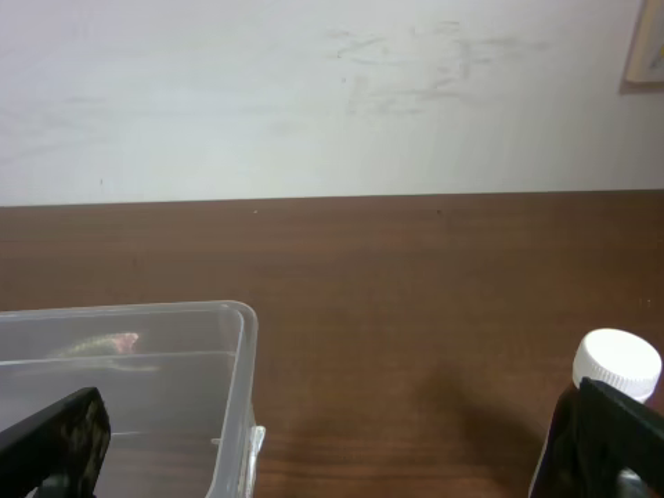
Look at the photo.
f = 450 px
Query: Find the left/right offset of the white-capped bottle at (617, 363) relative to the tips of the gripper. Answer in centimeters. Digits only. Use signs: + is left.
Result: -12.0
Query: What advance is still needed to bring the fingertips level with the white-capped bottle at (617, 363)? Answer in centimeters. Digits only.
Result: 7.5
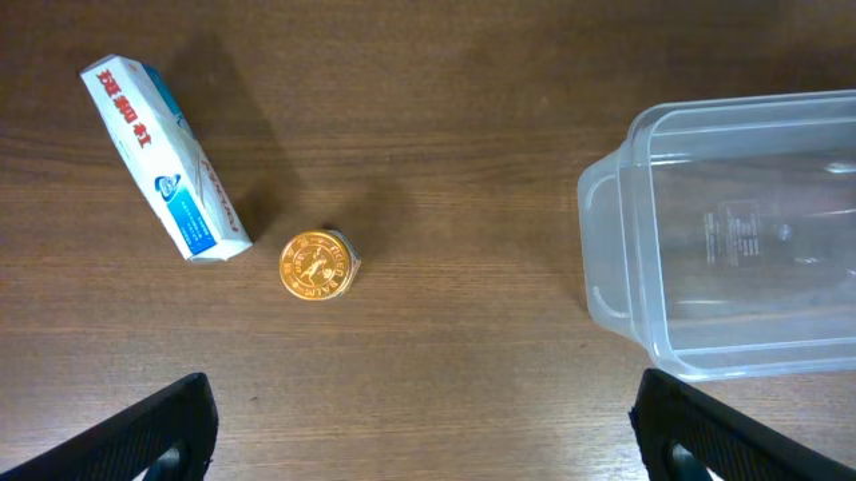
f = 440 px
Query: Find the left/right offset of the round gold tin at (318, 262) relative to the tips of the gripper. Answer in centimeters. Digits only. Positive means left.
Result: +6.0
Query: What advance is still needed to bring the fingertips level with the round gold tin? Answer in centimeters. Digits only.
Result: 13.7
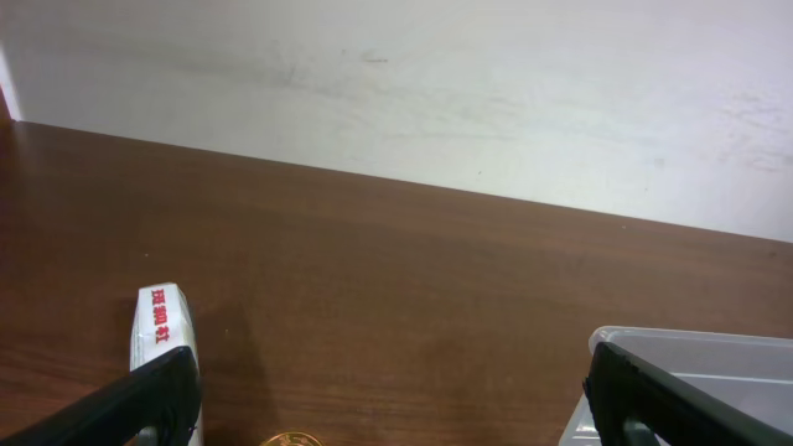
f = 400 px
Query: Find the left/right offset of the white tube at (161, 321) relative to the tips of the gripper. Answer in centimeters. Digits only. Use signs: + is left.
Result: +15.0
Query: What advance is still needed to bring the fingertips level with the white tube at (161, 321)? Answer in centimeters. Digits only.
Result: 13.0
